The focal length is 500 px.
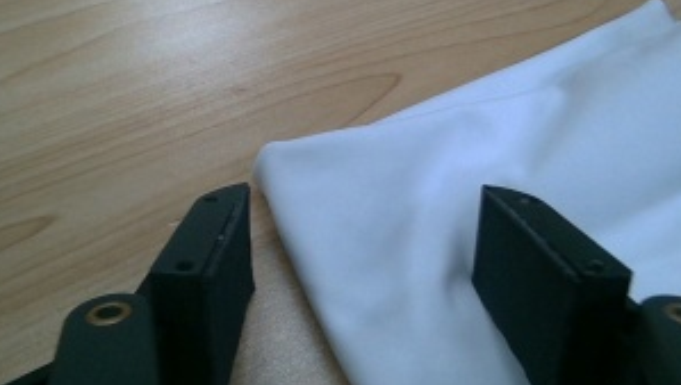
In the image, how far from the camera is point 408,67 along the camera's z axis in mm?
147

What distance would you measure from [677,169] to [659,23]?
0.08m

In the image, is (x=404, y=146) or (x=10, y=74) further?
(x=10, y=74)

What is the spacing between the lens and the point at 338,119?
0.13 m

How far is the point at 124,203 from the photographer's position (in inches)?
4.51

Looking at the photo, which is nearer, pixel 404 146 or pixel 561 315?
pixel 561 315

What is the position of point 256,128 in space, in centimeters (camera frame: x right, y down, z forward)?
(-2.2, -1.7, 13.0)

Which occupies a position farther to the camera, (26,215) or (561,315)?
(26,215)

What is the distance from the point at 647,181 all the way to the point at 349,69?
0.264 ft

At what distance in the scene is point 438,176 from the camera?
107 mm

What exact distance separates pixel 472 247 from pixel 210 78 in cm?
8.5

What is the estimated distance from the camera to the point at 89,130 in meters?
0.12

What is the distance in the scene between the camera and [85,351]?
0.195 ft

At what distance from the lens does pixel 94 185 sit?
11.6 cm

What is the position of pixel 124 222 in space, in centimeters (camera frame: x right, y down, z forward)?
(-5.0, 0.7, 11.2)

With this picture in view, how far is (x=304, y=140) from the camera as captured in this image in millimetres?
108

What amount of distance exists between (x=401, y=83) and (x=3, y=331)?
11.4 cm

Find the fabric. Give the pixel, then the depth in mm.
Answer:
(568, 151), 117 mm
